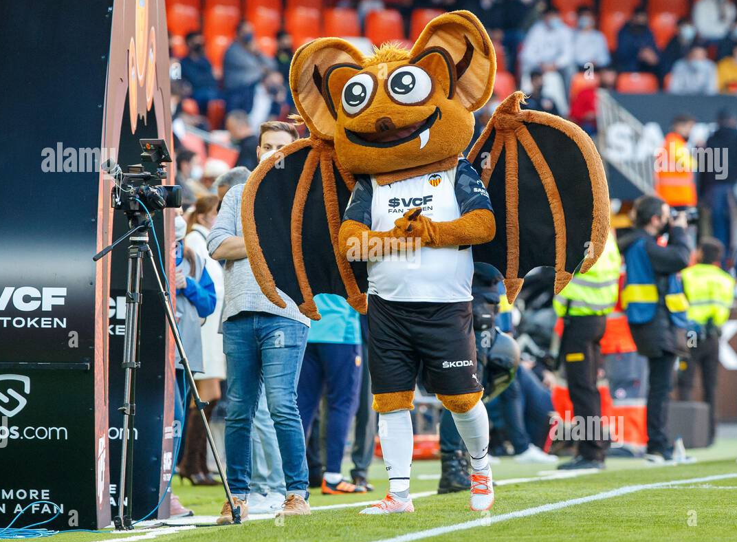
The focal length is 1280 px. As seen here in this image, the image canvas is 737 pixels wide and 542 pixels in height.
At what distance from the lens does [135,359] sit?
592 centimetres

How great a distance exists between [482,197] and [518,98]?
578 mm

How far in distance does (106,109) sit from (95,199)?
44 centimetres

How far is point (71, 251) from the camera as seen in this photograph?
5943 mm

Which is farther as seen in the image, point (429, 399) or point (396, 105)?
point (429, 399)

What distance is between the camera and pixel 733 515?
603cm

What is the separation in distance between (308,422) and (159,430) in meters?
1.60

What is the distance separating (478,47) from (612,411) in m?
6.31

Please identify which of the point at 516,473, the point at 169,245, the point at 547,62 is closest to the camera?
the point at 169,245

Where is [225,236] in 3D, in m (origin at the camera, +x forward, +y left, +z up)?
(6.71, 0.75, 0.18)

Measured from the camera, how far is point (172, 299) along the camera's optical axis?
274 inches

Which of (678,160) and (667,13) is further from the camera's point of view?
(667,13)

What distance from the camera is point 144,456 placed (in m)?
6.94

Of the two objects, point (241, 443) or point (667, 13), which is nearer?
point (241, 443)

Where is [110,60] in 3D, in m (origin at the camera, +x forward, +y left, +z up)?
(6.11, 1.22, 1.00)

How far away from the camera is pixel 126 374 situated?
19.7 ft

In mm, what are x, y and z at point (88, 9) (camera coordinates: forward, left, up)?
(6168, 1339, 1250)

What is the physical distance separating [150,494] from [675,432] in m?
6.04

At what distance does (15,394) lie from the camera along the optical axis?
5940mm

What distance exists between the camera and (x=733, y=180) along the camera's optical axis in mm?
16613

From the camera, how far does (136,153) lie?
23.9ft

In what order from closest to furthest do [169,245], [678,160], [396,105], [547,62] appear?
[396,105] → [169,245] → [678,160] → [547,62]
